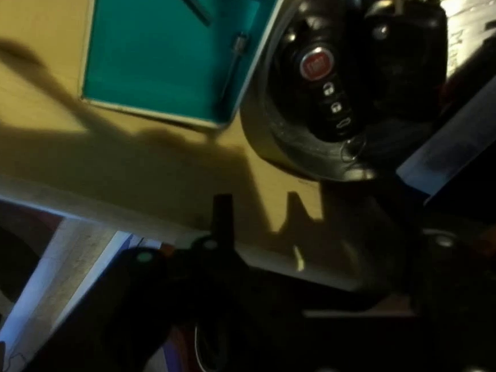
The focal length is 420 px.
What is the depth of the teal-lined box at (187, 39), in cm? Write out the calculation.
Physical size ≈ 7.0 cm
Edge pixels: (90, 19), (260, 54)
Size in the image = √((260 − 90)² + (54 − 19)²) = 174 px
Depth = focal length × physical size ÷ size in the image = 420 × 7.0 ÷ 174 = 16.9 cm
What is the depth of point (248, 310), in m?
0.088
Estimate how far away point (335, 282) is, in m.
0.203
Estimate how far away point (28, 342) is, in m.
2.319
